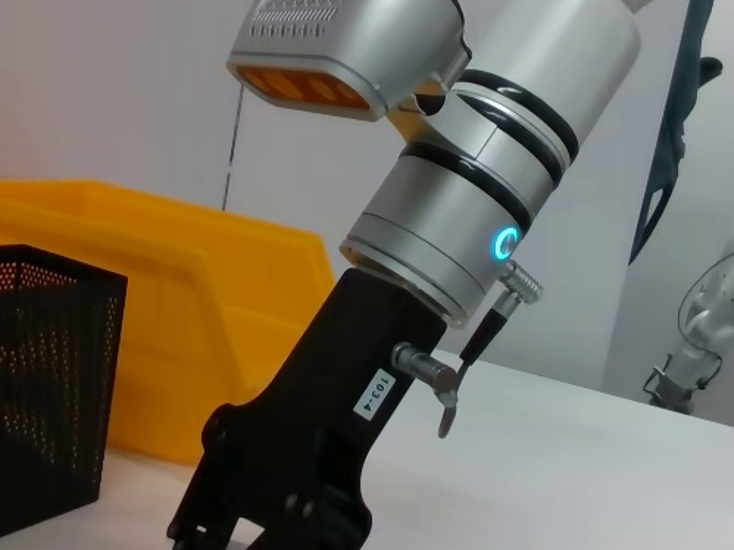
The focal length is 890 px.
[INFO] farther target (pixel (721, 512), pixel (400, 284)): Pixel (721, 512)
[INFO] measured distance pixel (717, 202) to pixel (400, 284): 222.3 centimetres
[INFO] pixel (180, 177) observed depth: 82.5 centimetres
[INFO] lens-to-pixel (96, 302) distance: 39.9 centimetres
[INFO] distance pixel (125, 19) to pixel (721, 512): 54.9 centimetres
[INFO] distant one of pixel (717, 202), pixel (125, 19): Pixel (717, 202)
[INFO] dist pixel (180, 177) to pixel (318, 519): 56.7 centimetres
[INFO] pixel (318, 519) depth value: 30.7 centimetres
